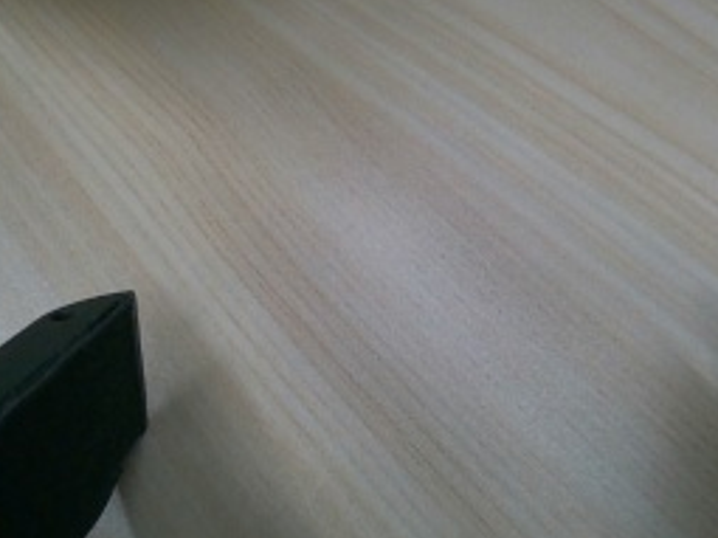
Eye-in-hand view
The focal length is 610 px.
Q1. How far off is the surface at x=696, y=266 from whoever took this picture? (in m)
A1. 0.109m

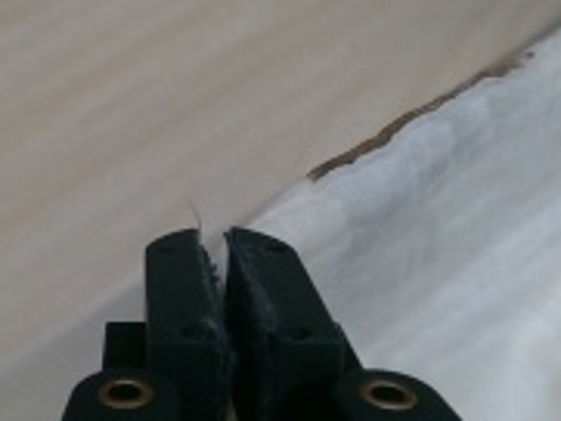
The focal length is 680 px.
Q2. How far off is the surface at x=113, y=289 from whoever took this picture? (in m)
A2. 0.195m

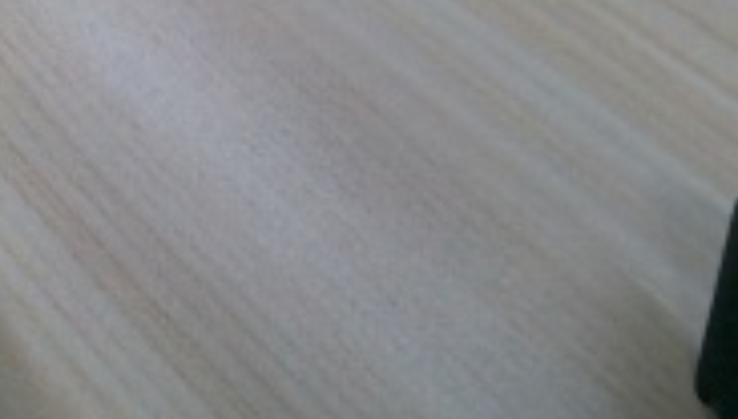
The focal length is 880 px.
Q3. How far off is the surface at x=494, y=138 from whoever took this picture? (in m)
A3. 0.116m

